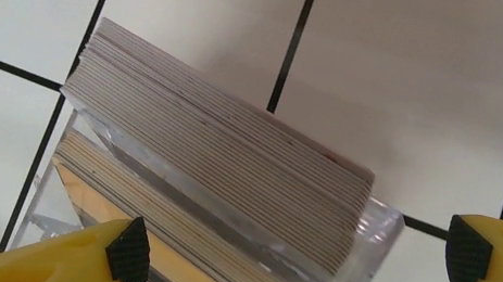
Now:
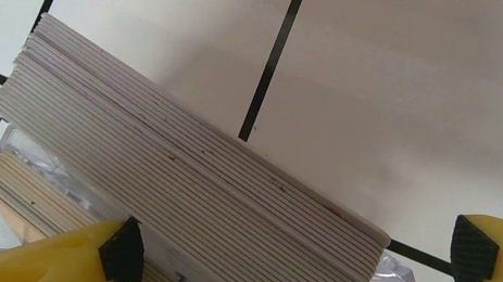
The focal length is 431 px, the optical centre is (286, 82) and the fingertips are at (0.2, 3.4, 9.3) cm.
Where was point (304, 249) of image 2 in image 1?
[307, 187]
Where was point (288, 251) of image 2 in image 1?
[294, 189]
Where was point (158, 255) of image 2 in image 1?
[192, 200]
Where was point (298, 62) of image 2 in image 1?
[306, 70]
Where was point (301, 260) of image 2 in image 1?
[305, 196]
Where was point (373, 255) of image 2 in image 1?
[363, 191]
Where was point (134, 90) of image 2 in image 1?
[174, 73]
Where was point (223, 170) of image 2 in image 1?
[243, 130]
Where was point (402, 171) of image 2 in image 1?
[403, 154]
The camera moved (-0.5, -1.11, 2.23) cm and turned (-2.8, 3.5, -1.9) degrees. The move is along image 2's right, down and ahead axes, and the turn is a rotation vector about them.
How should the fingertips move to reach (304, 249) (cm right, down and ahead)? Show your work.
Match in image 1: (307, 187)
Lens distortion: small
With the camera's turn undone = (307, 187) rotated by (2.8, -3.5, 1.9) degrees = (277, 165)
Disparity in y = 165 - 249 = -84 px
Pixels from centre = 165 - 82 = 83 px
Depth = (focal length * move down - pixels from centre * move ahead) / disparity = (431 * (-1.11) - 83 * 2.23) / (-84) = (-478.41 - 185.09) / (-84) = -663.5 / (-84) = 7.9 cm
Right of the camera = (x - centre x) * depth / focal length = (304 - 286) * 7.9 / 431 = 0.3 cm
Down from the camera = (y - centre y) * depth / focal length = (249 - 82) * 7.9 / 431 = 3.1 cm
Offset = (right, down, depth) - fingertips = (0.3, 3.1, 7.9) - (0.2, 3.4, 9.3) = (0.1, -0.3, -1.4) cm
Is that point where the fingertips would close? yes
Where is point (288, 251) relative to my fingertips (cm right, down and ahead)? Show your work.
Match in image 1: (294, 189)
Lens distortion: small
With the camera's turn undone = (294, 189) rotated by (2.8, -3.5, 1.9) degrees = (265, 167)
Disparity in y = 167 - 251 = -84 px
Pixels from centre = 167 - 82 = 85 px
Depth = (focal length * move down - pixels from centre * move ahead) / disparity = (431 * (-1.11) - 85 * 2.23) / (-84) = (-478.41 - 189.55) / (-84) = -667.96 / (-84) = 8.0 cm
Right of the camera = (x - centre x) * depth / focal length = (288 - 286) * 8.0 / 431 = 0.0 cm
Down from the camera = (y - centre y) * depth / focal length = (251 - 82) * 8.0 / 431 = 3.1 cm
Offset = (right, down, depth) - fingertips = (0.0, 3.1, 8.0) - (0.2, 3.4, 9.3) = (-0.2, -0.3, -1.3) cm
Is that point where the fingertips would close? yes
